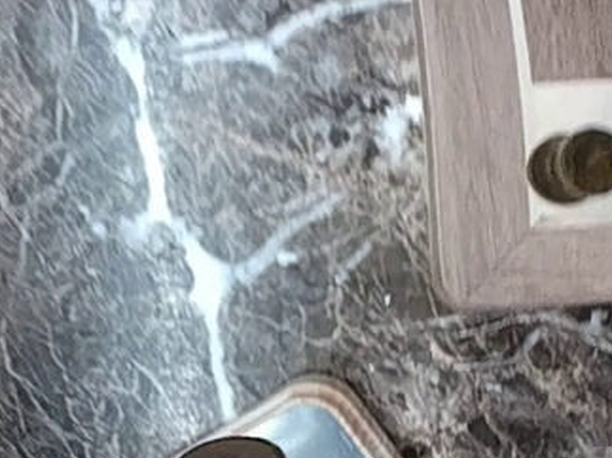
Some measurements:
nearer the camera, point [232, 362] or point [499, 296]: point [499, 296]
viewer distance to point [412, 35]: 17.3 cm
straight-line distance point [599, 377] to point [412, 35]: 10.9 cm
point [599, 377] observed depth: 16.8 cm
